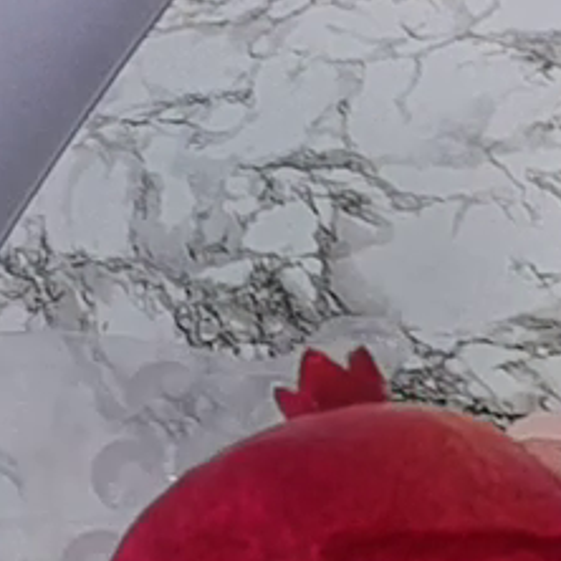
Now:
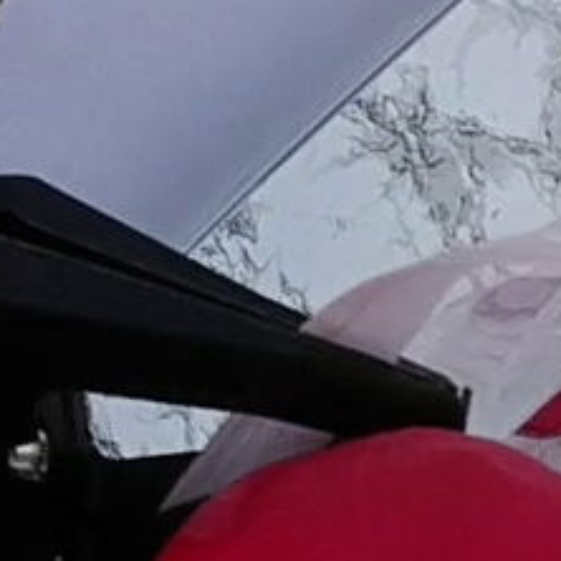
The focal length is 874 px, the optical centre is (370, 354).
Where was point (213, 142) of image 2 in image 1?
out of view
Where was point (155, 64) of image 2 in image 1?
out of view
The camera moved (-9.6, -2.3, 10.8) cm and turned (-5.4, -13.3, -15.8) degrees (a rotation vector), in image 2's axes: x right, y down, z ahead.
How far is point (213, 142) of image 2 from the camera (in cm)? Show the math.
Same point in image 1: out of view, so can't triangulate
Depth by eye ≈ 64.6 cm
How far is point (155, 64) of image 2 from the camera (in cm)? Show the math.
Same point in image 1: out of view, so can't triangulate
Depth by eye ≈ 58.8 cm
